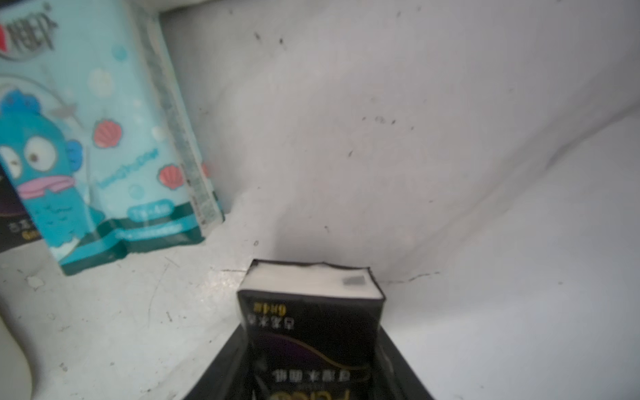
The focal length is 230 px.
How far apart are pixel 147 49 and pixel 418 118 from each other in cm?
9.5

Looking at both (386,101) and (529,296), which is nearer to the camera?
(386,101)

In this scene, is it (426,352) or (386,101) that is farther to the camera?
(426,352)

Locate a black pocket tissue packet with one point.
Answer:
(309,310)

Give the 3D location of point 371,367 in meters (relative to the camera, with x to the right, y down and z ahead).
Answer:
(0.017, 0.051, 0.076)

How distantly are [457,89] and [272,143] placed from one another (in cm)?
7.2

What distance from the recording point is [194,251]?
102 mm

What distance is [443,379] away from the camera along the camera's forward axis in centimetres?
11.8

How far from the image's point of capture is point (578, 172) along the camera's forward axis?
96 mm

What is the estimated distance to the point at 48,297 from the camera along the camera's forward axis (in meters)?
0.11

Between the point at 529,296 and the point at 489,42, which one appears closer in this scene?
the point at 489,42

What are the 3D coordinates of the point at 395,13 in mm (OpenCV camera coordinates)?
(26, -61, 82)

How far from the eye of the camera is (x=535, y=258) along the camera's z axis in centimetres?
10.4

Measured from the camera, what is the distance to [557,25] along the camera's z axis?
84 millimetres

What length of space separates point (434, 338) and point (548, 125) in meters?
0.10

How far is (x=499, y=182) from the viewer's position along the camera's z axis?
0.315 feet

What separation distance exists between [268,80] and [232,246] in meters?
0.07

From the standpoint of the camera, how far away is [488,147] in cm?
9.3
